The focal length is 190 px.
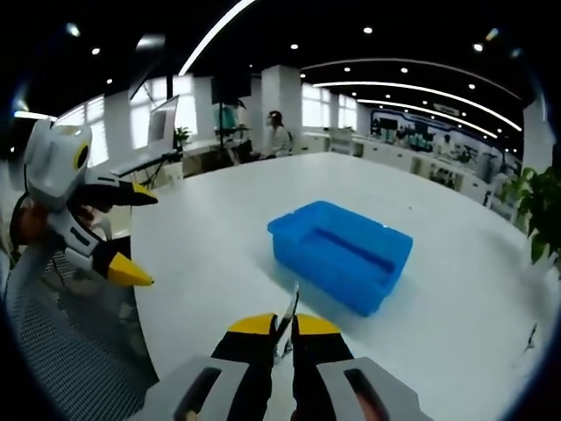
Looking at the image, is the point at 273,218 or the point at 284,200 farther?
the point at 284,200

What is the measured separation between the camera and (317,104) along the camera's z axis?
15.450 ft

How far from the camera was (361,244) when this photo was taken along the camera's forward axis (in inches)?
10.32

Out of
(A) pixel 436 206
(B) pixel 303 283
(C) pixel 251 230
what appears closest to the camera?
(B) pixel 303 283

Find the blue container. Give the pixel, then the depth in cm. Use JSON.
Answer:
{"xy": [341, 249], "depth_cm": 27.2}

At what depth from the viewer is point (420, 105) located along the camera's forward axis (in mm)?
3461

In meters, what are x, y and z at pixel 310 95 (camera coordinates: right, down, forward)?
(0.849, -3.865, 4.487)

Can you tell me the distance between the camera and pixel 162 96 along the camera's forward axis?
2.698 meters

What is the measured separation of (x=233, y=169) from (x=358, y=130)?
237.92 inches

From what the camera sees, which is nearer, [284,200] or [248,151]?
[284,200]

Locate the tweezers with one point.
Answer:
(290, 317)

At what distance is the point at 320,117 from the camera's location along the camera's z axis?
4.942 metres

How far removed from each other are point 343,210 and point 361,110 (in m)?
6.527

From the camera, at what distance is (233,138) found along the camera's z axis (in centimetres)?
215.2

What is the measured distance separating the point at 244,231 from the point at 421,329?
0.997 ft

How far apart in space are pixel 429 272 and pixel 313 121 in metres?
5.695

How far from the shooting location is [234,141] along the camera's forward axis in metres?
2.036

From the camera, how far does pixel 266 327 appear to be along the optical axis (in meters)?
0.083

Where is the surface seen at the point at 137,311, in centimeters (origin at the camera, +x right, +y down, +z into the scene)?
(-18.7, 11.2, 16.6)
